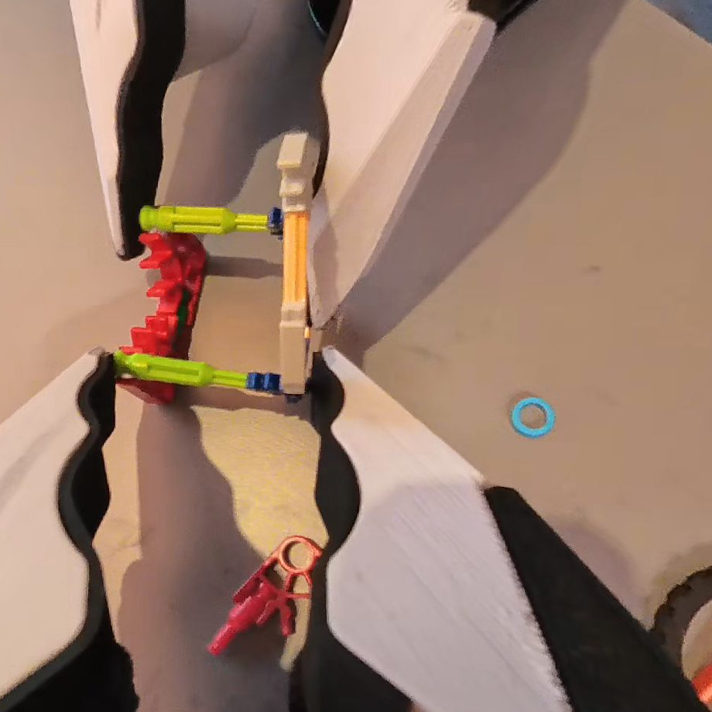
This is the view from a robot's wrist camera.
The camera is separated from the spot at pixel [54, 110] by 19.2 cm.
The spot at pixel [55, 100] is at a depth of 19.3 cm.
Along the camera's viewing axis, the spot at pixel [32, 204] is 18.3 cm out.
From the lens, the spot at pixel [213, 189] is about 18.4 cm away.
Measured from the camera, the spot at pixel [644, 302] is 17.4 cm away.
